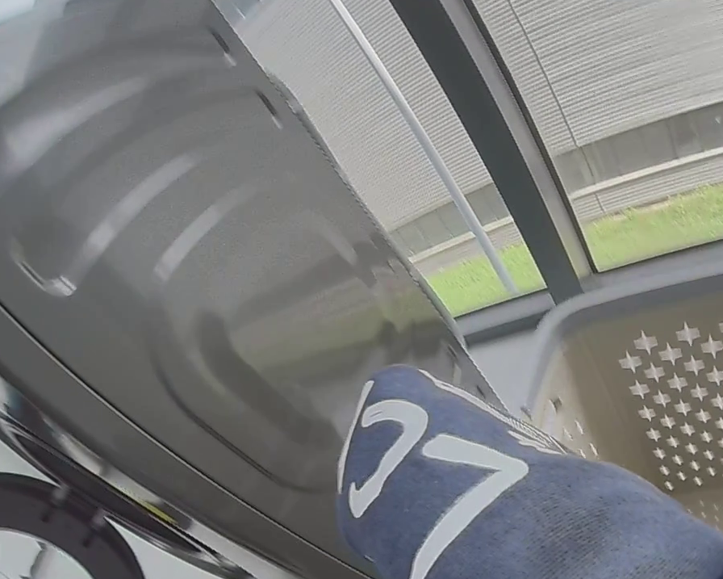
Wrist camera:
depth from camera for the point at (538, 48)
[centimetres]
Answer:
67.8
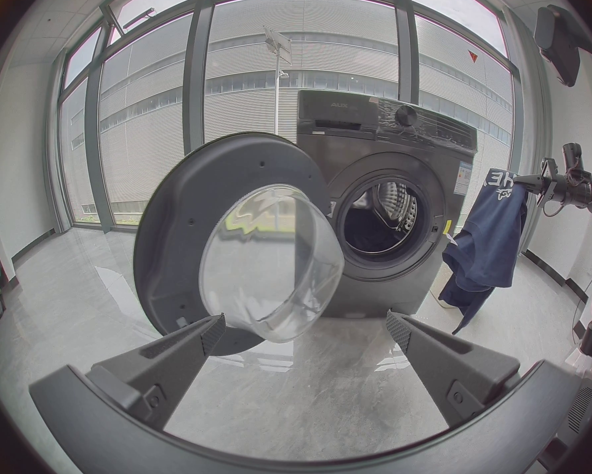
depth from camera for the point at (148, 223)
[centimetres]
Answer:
15.8
